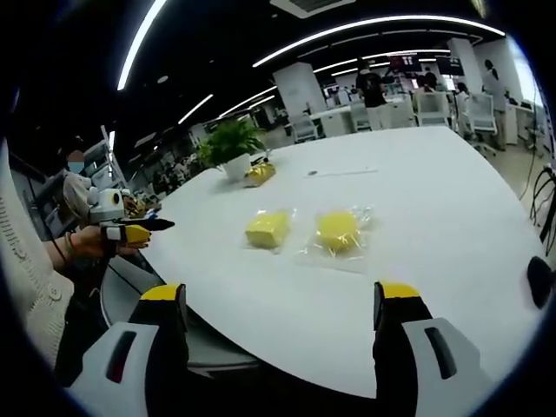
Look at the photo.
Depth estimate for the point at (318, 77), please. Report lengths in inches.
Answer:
Roughly 191.9in.
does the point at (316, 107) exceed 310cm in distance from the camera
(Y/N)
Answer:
Y.
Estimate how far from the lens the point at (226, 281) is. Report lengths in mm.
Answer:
Roughly 357mm.
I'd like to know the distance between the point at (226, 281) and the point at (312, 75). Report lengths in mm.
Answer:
Roughly 6292mm.
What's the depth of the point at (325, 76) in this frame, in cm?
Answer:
Roughly 479.6cm.
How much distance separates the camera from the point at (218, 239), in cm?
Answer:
Roughly 52.8cm.
